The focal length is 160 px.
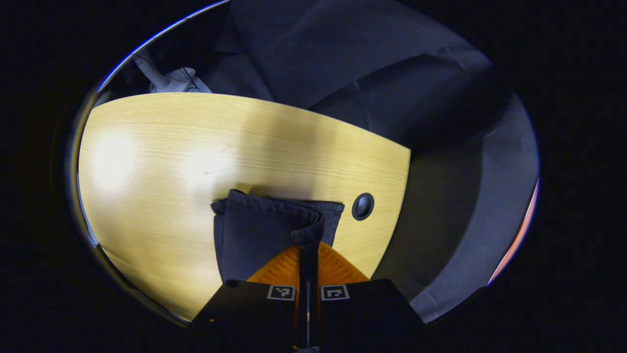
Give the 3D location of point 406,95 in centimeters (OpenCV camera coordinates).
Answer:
(24.6, -25.1, 29.6)

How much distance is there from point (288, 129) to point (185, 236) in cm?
22.6

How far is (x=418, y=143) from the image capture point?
308 mm

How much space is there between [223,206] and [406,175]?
0.387 metres

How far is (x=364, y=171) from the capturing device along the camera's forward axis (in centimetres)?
27.2

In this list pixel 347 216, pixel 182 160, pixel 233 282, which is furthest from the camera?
pixel 347 216

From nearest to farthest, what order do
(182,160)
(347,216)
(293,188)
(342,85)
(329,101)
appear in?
1. (182,160)
2. (293,188)
3. (347,216)
4. (342,85)
5. (329,101)

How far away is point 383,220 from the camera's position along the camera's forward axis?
1.059 feet

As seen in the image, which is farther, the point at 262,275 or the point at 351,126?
the point at 351,126

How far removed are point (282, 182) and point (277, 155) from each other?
0.136 feet

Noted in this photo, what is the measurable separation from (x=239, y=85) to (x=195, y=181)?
782 millimetres

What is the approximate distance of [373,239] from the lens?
0.320 meters

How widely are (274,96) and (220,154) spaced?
61.3cm

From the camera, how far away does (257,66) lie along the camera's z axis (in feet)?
1.599

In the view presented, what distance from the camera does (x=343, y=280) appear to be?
0.077 meters

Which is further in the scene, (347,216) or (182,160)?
(347,216)

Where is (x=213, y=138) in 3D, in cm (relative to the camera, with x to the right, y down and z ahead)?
(-12.0, -5.7, 15.9)

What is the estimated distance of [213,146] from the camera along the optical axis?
16.0cm

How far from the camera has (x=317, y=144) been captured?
223 millimetres

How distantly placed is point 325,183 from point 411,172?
237 mm

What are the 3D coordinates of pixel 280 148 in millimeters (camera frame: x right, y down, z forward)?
(-42, -48, 200)

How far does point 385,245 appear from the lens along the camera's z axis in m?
0.346

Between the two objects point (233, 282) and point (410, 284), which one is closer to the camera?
point (233, 282)
